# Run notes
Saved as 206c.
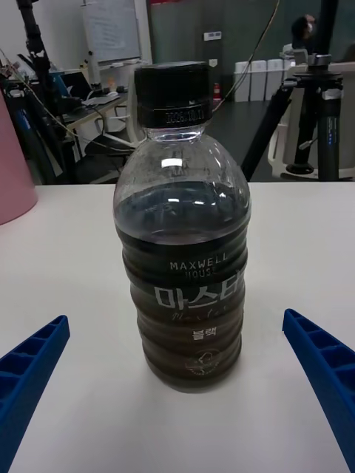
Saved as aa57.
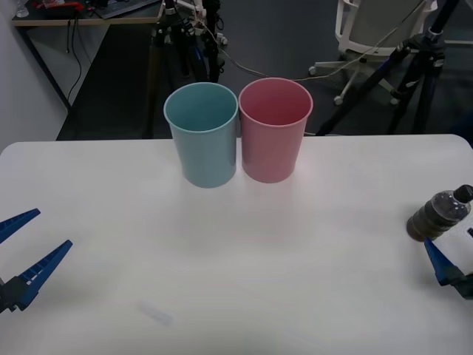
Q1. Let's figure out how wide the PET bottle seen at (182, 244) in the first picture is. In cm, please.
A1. Something like 6.1cm.

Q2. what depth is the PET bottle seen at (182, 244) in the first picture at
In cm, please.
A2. Depth: 12.1cm.

